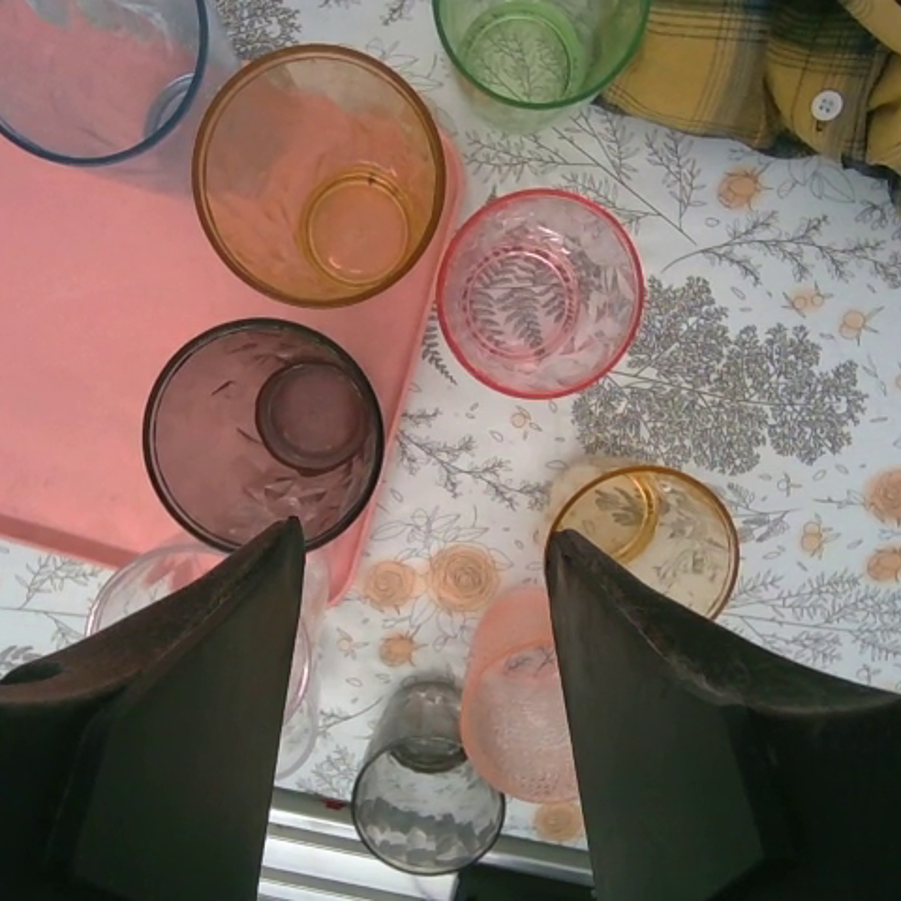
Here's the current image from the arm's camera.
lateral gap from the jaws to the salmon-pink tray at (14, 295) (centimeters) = left: 21.9
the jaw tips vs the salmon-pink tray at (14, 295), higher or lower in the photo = lower
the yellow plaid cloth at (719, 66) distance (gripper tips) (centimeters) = 27.9
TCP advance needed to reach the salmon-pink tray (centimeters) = 22.6
